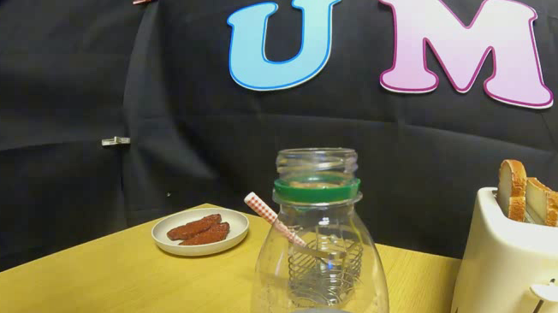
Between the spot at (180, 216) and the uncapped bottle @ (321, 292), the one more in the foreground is the uncapped bottle @ (321, 292).
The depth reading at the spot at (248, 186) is 0.74 metres.
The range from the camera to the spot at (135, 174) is 0.97 metres.
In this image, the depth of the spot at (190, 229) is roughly 0.55 metres.
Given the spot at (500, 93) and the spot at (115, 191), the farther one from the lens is the spot at (115, 191).
